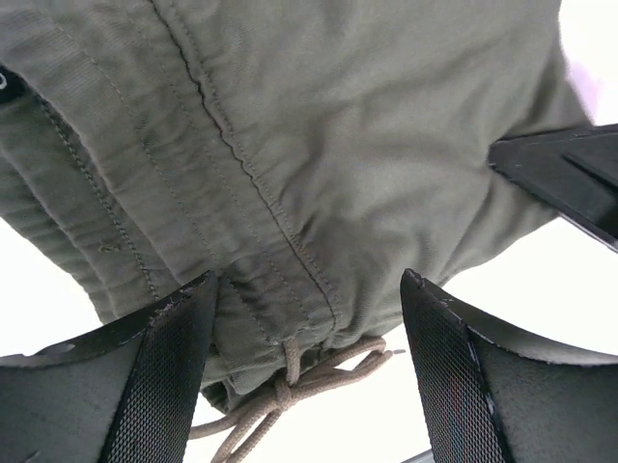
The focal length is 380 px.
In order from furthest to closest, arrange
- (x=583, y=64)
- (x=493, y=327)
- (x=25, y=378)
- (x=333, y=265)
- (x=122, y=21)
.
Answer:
(x=583, y=64), (x=333, y=265), (x=122, y=21), (x=493, y=327), (x=25, y=378)

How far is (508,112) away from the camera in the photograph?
0.20m

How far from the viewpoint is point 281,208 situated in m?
0.17

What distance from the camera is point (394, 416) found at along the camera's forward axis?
0.23 meters

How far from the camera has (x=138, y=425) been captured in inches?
3.33

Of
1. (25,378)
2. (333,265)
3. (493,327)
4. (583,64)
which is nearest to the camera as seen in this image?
(25,378)

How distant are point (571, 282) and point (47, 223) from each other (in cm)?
30.9

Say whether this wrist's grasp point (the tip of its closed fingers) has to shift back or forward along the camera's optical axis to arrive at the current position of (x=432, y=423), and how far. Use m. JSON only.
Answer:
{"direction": "back", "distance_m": 0.036}

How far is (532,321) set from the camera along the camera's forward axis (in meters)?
0.25

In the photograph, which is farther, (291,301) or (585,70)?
(585,70)

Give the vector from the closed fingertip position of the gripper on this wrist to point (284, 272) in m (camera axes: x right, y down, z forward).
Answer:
(-0.007, -0.003, 0.015)

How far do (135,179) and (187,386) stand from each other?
0.07 m

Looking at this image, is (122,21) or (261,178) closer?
(122,21)

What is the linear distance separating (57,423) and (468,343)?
81 mm

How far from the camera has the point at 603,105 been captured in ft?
0.80

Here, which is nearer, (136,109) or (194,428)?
(136,109)

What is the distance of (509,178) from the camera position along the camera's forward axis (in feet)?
0.67

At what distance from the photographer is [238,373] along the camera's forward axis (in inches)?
6.16

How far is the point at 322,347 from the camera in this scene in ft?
0.59

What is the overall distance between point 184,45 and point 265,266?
0.292 ft

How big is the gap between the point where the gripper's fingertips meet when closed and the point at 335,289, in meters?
0.03

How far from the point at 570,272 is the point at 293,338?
21.4 cm

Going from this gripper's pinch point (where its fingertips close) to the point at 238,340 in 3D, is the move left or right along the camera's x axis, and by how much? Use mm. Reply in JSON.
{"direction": "left", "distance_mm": 25}

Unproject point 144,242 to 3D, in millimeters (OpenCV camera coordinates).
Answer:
(-62, 2, 150)

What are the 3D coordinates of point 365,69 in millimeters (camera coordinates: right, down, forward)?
(27, -74, 166)

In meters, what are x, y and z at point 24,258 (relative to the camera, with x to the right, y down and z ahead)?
(-0.110, 0.008, 0.151)

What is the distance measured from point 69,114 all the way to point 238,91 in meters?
0.06
